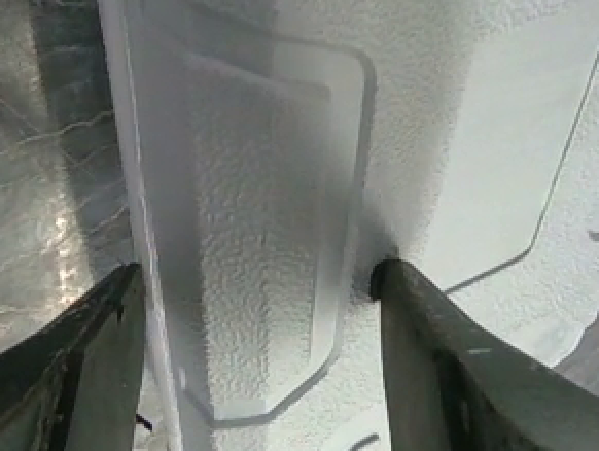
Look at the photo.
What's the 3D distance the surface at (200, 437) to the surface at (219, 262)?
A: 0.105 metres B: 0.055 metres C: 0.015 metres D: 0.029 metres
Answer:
B
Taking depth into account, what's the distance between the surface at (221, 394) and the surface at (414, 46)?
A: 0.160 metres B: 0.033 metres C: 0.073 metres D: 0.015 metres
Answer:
C
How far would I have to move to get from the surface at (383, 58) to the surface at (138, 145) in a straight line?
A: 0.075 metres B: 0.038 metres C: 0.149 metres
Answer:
B
